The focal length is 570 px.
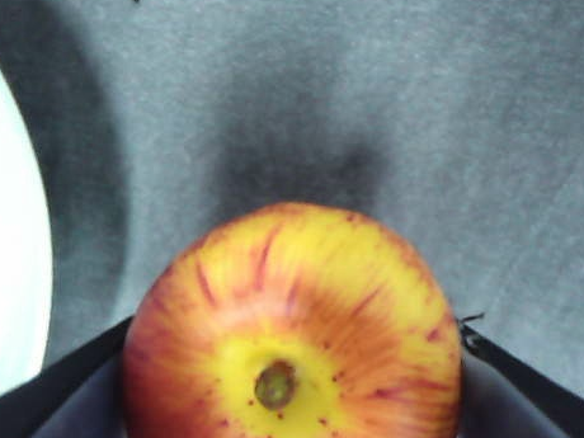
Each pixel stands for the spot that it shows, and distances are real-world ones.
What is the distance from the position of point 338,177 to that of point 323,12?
46 millimetres

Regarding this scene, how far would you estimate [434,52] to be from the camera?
15.9 centimetres

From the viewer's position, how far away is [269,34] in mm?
160

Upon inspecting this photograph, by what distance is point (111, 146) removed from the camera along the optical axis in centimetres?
16.3

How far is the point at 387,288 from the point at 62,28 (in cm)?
11.9

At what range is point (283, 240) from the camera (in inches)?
4.12

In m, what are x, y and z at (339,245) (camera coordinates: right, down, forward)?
(0.009, 0.005, 0.104)

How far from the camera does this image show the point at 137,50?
16.1cm

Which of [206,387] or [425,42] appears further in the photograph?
[425,42]

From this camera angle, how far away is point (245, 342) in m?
0.10

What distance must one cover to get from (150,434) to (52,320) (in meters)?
0.08

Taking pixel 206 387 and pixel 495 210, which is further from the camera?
pixel 495 210

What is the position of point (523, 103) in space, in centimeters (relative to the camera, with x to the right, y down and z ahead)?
(6.4, -3.2, 16.0)

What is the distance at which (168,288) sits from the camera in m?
0.11

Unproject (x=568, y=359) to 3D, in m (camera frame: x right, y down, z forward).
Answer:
(0.080, 0.041, 0.165)

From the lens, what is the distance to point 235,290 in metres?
0.10

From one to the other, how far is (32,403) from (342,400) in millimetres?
50

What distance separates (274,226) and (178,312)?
0.078ft

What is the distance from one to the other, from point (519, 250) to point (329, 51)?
78 mm

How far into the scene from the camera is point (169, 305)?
0.345ft

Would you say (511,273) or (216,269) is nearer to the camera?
(216,269)
